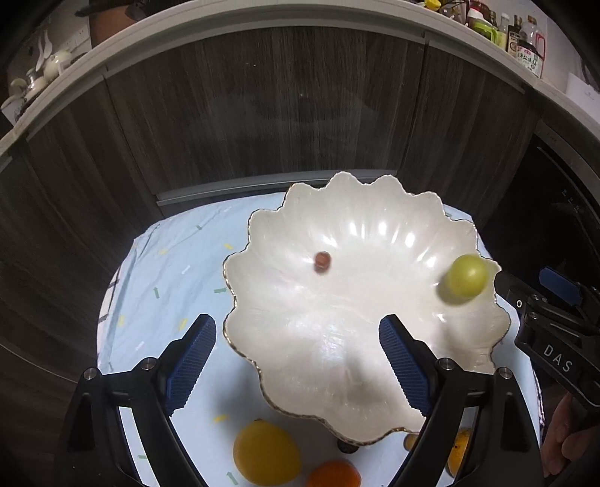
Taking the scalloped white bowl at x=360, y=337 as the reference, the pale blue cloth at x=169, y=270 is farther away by 2.2 inches.
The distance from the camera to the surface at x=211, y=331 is 3.8 inches.
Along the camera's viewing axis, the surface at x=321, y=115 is 14.5 inches out.
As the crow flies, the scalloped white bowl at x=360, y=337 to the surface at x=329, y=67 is 15.9 inches.
